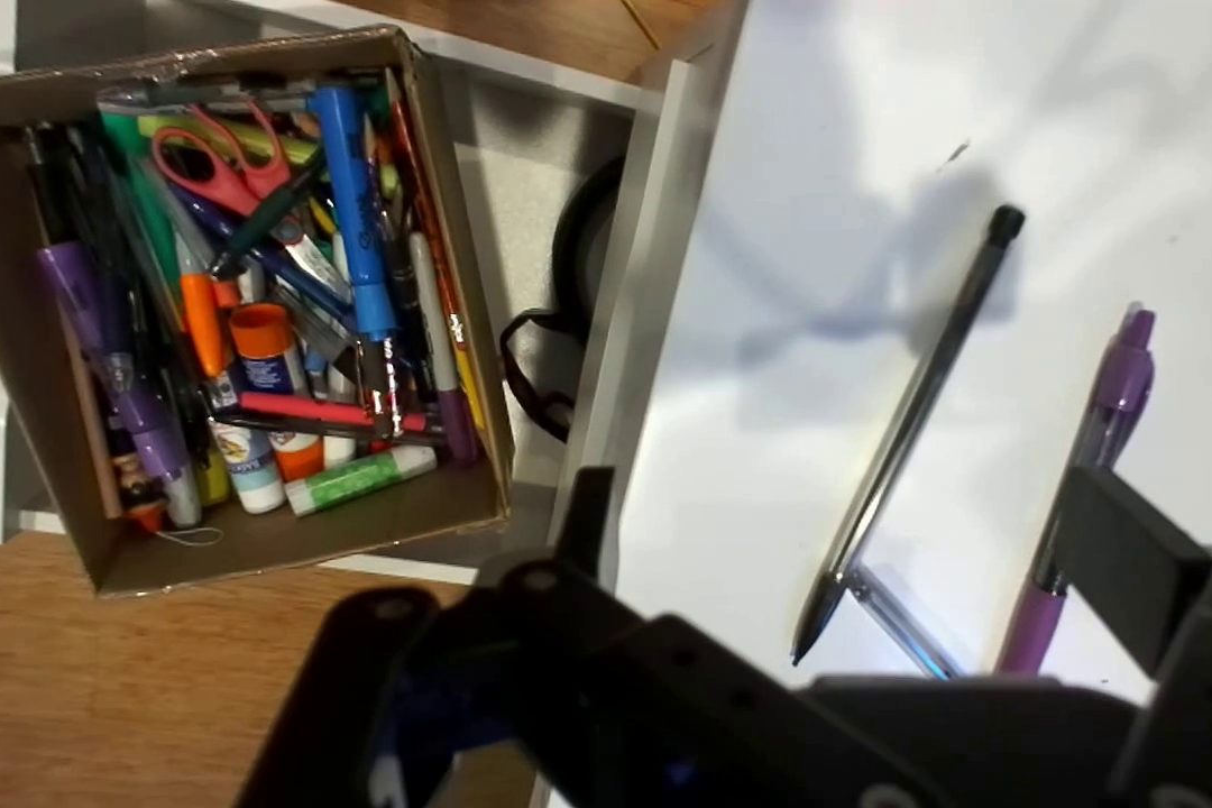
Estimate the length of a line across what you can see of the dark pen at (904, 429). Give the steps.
Physical size ≈ 14.4 cm
Edge pixels: (792, 660), (1013, 207)
Apparent size = √((1013 - 792)² + (660 - 207)²) = 504 px
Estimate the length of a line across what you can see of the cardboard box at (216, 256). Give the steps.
Physical size ≈ 24.1 cm
Edge pixels: (177, 53), (278, 567)
Apparent size = √((278 - 177)² + (567 - 53)²) = 524 px
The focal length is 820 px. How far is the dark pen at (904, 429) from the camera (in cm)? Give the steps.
Distance from the camera = focal length × physical size / apparent size = 820 × 14.4 / 504 = 23.4 cm
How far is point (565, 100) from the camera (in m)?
0.51
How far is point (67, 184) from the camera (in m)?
0.39
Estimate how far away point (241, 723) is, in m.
1.05
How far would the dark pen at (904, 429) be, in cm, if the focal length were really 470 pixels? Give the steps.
Distance from the camera = focal length × physical size / apparent size = 470 × 14.4 / 504 = 13.4 cm
